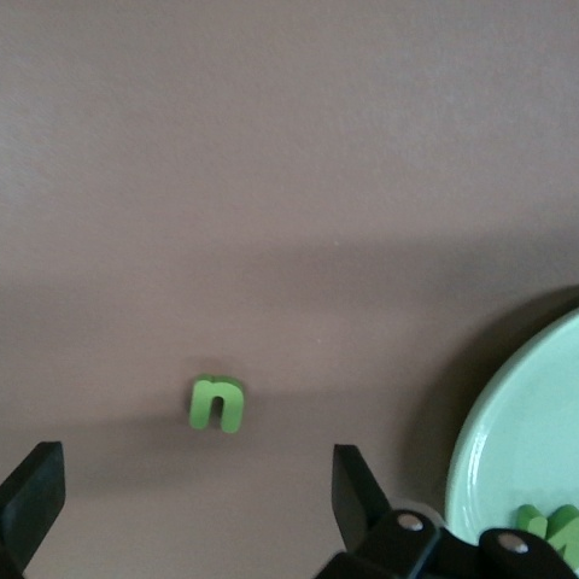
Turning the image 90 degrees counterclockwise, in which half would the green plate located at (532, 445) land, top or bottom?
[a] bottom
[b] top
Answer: b
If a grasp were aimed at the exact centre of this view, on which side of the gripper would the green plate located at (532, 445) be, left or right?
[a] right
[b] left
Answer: a
